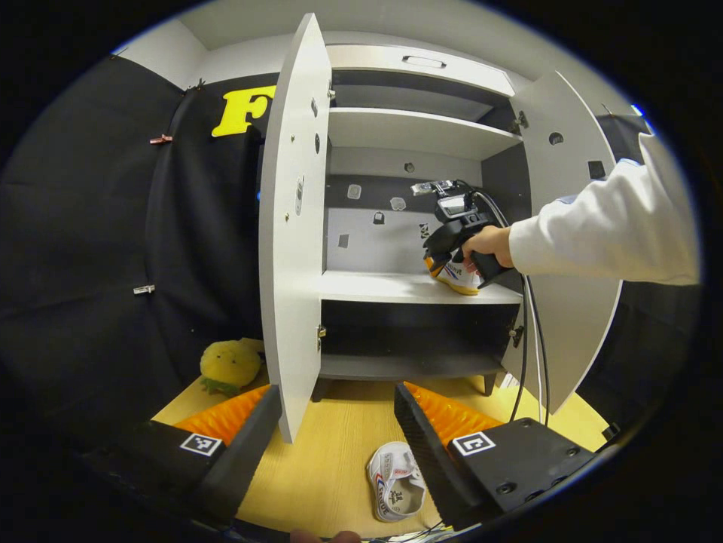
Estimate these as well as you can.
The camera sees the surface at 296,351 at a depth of 29.0 centimeters.
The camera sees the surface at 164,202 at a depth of 69.9 centimeters.
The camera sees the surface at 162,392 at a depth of 63.7 centimeters.
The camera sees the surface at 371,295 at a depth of 46.5 centimeters.
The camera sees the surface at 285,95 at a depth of 16.6 centimeters.
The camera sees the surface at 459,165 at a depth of 68.9 centimeters.
